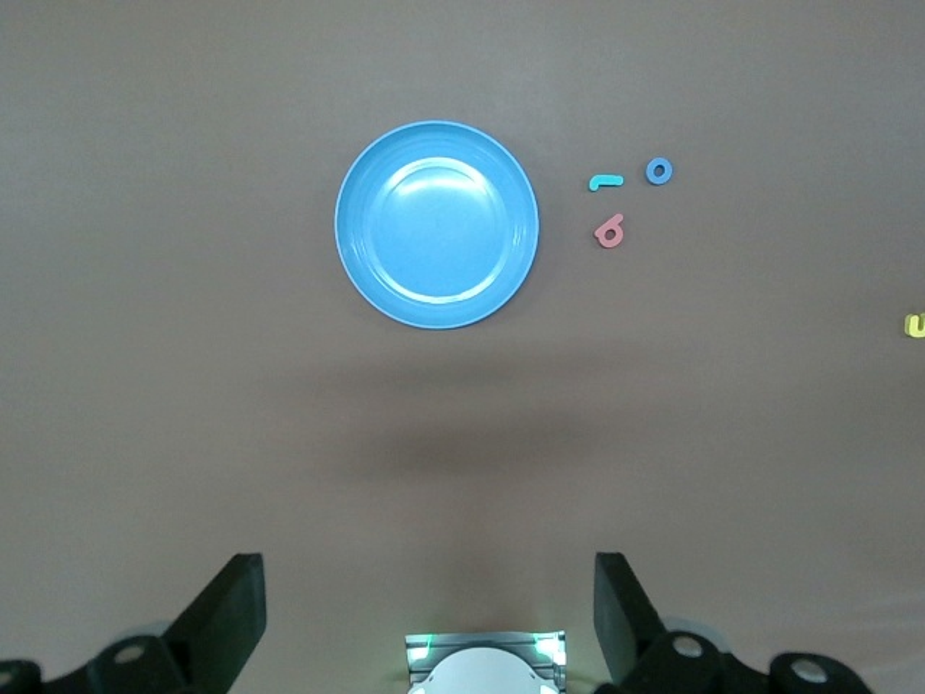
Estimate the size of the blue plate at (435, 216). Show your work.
Actual size ~ 19.8 cm
Edges: (437, 122), (437, 328)
Apparent size = 328 - 122 = 206 px
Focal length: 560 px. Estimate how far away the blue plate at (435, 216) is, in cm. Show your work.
Depth = focal length * actual size / apparent size = 560 * 19.8 / 206 = 53.8 cm
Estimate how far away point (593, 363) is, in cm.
59.6
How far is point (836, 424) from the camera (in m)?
0.606
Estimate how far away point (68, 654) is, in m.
0.693
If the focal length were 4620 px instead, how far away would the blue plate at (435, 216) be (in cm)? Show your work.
Depth = focal length * actual size / apparent size = 4620 * 19.8 / 206 = 444.1 cm
